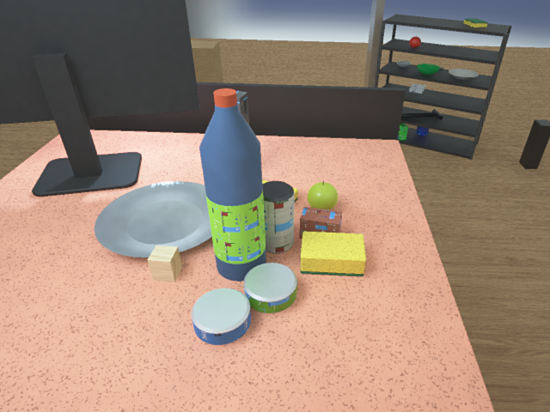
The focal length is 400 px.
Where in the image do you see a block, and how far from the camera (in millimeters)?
(165, 263), 667 millimeters

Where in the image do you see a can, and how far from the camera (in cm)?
(278, 216), 68.7 cm

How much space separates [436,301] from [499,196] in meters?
1.627

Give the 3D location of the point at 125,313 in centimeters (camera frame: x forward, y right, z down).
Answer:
(63.7, -22.8, 16.6)

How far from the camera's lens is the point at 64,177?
0.968m

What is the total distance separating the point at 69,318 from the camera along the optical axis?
0.635m

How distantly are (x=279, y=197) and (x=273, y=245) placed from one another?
0.101 metres

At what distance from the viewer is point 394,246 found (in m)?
0.745

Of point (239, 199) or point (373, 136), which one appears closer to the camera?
point (239, 199)

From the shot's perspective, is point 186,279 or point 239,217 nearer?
point 239,217

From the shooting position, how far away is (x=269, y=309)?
61.5 cm

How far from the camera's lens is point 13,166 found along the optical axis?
234.0cm

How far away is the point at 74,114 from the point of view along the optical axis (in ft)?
2.896

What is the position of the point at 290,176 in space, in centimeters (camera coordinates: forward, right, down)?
(96.9, 4.0, -7.2)

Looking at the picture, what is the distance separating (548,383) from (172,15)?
141.6 centimetres

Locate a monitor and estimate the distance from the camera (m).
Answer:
(66, 75), 0.837 m

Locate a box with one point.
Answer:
(320, 221)

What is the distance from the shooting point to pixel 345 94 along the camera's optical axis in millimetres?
1128

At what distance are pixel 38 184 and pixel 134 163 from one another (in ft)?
0.679

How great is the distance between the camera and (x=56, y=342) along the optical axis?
1.961 ft

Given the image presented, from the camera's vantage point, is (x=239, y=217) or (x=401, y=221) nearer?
(x=239, y=217)
